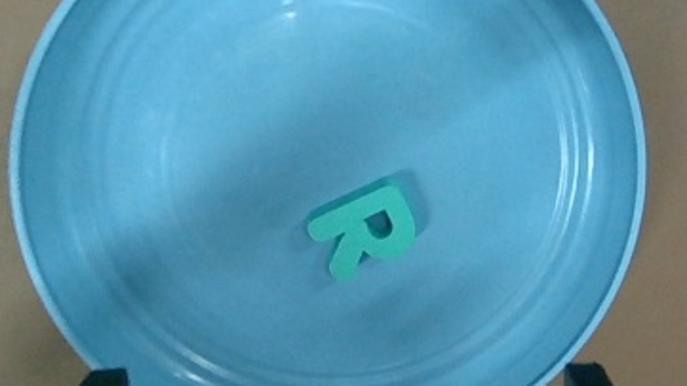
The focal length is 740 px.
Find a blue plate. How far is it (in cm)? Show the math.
Pixel: (307, 42)
Edge pixels: (10, 166), (644, 166)
Apparent size = 644 - 10 = 634 px
Real size ≈ 19.5 cm
Distance from the camera = focal length × real size / apparent size = 740 × 19.5 / 634 = 22.8 cm
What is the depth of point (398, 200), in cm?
24.5
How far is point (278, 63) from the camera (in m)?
0.241
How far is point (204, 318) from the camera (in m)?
0.256
